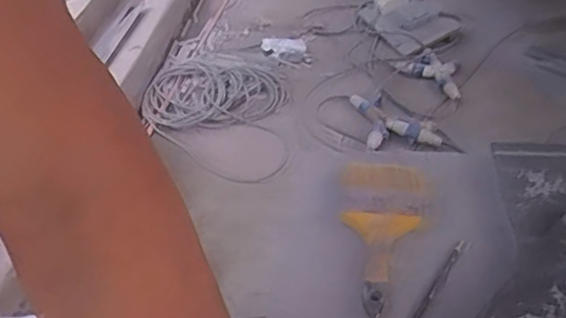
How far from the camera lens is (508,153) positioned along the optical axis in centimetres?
77.1

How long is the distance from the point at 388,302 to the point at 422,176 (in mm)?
203

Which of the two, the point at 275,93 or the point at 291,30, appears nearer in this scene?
the point at 275,93

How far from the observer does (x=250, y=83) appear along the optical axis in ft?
8.107

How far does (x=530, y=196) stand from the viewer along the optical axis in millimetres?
694

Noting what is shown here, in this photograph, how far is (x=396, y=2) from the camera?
2.692 m

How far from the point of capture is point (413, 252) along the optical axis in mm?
650

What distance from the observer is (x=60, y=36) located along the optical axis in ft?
0.676

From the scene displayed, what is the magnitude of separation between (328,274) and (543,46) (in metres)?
2.194

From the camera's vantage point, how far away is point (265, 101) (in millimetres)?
2392

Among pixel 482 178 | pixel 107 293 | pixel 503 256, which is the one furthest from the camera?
pixel 482 178

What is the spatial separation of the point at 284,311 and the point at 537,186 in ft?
1.152

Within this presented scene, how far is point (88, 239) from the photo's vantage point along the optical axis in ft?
0.694

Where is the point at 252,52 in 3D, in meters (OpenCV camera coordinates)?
(-0.146, -0.505, 2.769)

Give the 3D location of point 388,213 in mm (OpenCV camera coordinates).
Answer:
(127, 65, 688)

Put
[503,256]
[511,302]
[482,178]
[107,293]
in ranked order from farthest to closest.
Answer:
[482,178] → [503,256] → [511,302] → [107,293]

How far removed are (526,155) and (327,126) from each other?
1486mm

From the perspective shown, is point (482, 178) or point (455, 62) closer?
point (482, 178)

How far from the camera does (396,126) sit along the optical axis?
2.040 metres

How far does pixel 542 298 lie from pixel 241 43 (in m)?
2.487

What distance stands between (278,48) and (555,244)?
2204 millimetres

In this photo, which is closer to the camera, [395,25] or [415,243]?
[415,243]

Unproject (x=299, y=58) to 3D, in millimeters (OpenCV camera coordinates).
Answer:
(76, -466, 2697)
